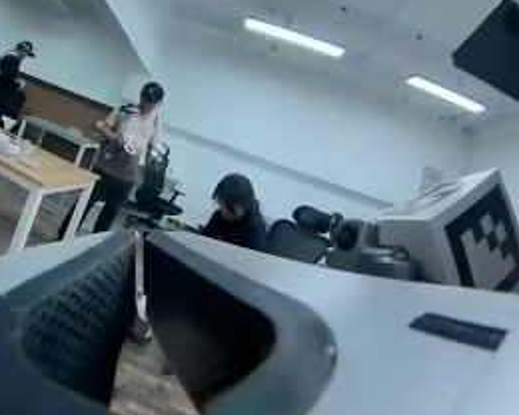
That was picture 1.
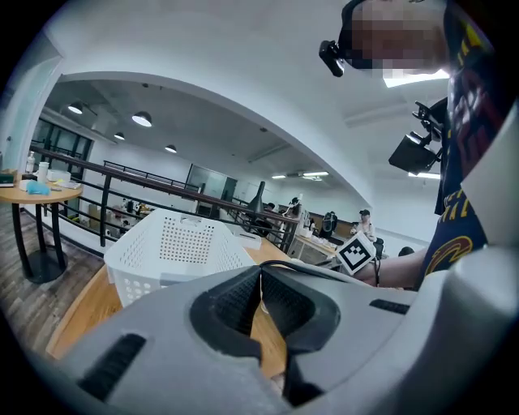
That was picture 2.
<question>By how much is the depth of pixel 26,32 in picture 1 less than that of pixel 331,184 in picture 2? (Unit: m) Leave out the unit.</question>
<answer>1.57</answer>
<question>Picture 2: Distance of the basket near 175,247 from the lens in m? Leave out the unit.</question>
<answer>0.40</answer>
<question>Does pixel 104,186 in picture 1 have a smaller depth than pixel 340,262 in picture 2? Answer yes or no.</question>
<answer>No</answer>
